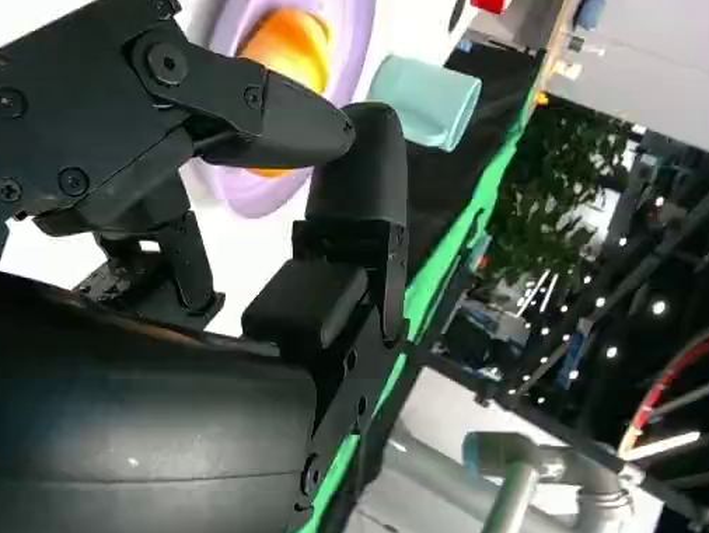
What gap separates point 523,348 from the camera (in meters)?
5.312

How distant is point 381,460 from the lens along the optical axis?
1.271 meters

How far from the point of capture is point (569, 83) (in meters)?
2.407

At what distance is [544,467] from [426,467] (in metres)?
0.403

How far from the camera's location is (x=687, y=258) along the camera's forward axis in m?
4.933

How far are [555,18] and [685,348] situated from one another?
405.9 centimetres

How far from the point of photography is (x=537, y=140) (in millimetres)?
4033

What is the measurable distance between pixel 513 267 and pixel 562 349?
1.551m

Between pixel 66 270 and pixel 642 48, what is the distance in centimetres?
242.1

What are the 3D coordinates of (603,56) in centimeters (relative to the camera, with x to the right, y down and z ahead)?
(100.8, -85.3, 224.1)

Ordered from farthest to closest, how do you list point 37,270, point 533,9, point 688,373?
point 688,373 → point 533,9 → point 37,270

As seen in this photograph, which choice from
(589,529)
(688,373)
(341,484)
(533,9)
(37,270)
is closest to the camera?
(37,270)

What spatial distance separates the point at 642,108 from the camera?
7.756 feet

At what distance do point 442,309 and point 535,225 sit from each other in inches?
121.49

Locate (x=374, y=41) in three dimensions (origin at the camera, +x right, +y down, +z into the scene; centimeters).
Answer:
(1.8, -20.8, 50.2)

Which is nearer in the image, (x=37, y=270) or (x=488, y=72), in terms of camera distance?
(x=37, y=270)

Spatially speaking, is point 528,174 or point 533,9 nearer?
point 533,9

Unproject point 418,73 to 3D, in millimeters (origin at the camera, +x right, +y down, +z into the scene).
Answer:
(62, -190, 538)

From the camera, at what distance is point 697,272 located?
4869mm

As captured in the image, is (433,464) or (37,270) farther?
(433,464)

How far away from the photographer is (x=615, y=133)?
3.924 meters

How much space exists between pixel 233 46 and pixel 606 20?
2.278 m

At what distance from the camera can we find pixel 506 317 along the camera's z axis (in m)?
5.012
